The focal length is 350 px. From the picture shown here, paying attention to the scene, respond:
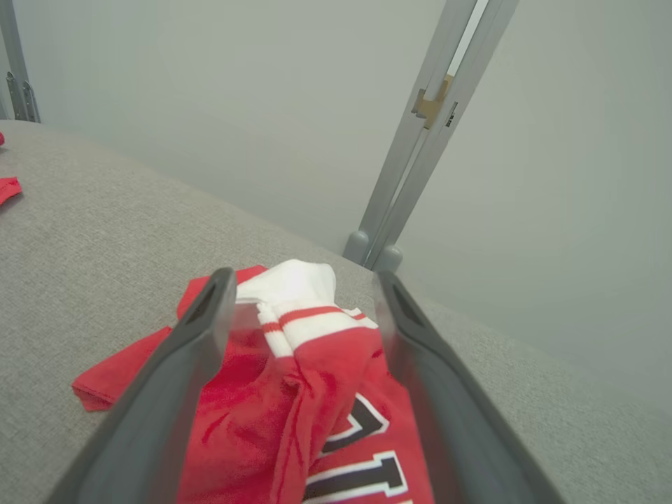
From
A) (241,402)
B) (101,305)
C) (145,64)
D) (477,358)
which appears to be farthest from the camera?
(145,64)

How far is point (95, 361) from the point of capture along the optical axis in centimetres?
20.4

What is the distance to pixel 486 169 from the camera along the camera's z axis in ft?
1.75

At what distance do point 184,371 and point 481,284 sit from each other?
626 millimetres

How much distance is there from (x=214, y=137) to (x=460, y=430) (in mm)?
712

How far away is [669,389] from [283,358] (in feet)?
2.49

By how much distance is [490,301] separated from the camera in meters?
0.64

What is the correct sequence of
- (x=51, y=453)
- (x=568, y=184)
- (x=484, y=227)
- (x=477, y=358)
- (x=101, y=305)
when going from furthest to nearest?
(x=484, y=227) → (x=568, y=184) → (x=477, y=358) → (x=101, y=305) → (x=51, y=453)

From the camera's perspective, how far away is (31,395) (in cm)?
17.8

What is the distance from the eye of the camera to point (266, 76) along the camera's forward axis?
575 mm

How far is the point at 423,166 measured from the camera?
565 millimetres

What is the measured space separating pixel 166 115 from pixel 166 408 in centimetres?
76.8

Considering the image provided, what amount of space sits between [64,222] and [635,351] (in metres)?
0.80

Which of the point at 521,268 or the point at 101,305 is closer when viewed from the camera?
the point at 101,305

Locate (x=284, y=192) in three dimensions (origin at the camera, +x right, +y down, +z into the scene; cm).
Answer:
(-10.1, -11.8, 67.6)

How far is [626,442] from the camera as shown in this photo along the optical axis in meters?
0.30

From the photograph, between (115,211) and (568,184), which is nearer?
(115,211)

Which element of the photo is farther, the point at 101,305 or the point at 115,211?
the point at 115,211

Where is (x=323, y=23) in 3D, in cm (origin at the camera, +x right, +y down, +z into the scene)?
(-1.8, -33.8, 50.8)

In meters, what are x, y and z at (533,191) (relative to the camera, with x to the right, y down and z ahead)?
(0.280, -0.087, 0.529)

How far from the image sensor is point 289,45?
53.8cm

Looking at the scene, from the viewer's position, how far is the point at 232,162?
68.4 cm

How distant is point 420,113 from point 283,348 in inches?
19.36
